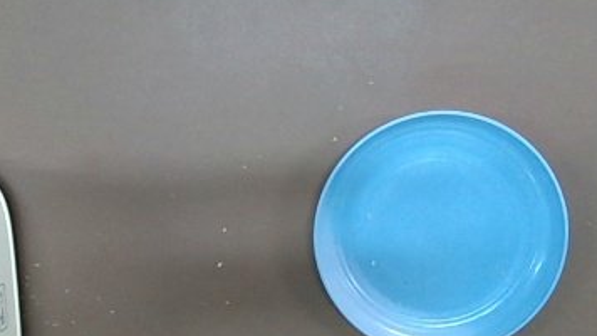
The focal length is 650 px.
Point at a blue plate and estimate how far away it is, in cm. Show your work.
Pixel: (440, 215)
Edges: (314, 233), (567, 233)
Size in the image = 567 - 314 = 253 px
Actual size ~ 19.8 cm
Depth = focal length * actual size / size in the image = 650 * 19.8 / 253 = 50.9 cm
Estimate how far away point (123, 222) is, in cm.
54.8
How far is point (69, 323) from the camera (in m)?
0.562
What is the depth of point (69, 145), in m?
0.542
